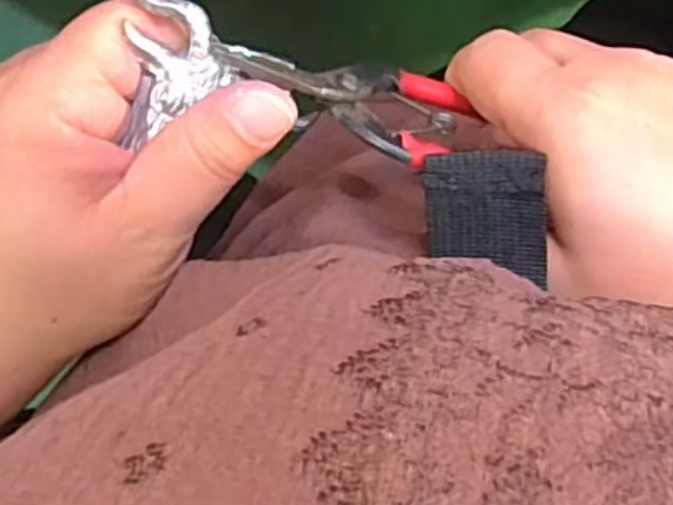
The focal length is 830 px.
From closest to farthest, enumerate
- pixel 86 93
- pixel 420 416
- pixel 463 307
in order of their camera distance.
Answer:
pixel 420 416 < pixel 463 307 < pixel 86 93

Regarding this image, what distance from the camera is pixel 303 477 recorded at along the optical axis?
0.113 metres

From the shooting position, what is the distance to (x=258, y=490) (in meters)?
0.112

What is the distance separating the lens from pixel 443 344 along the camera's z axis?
0.429ft

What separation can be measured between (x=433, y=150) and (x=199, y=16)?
0.067 metres

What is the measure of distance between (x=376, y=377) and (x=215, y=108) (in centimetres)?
10.4

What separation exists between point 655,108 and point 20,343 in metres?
0.171

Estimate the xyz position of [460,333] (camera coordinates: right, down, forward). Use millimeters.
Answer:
(20, 13, 134)

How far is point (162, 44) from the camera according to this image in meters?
0.215

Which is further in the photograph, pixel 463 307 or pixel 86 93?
pixel 86 93

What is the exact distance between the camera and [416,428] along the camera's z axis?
0.386 feet

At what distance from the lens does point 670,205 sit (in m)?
0.194

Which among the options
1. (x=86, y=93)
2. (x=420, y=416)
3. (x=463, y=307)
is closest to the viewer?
(x=420, y=416)

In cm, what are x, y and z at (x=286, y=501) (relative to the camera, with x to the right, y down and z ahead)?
(-0.6, 3.2, 11.1)

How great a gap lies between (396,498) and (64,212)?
130 millimetres

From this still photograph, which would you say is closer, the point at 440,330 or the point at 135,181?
the point at 440,330

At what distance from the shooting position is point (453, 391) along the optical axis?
12.3 centimetres

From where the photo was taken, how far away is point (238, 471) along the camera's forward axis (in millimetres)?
115

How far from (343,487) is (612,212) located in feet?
0.383

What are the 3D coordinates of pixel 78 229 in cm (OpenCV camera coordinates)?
(-6.2, -0.6, 21.1)

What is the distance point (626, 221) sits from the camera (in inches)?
7.77
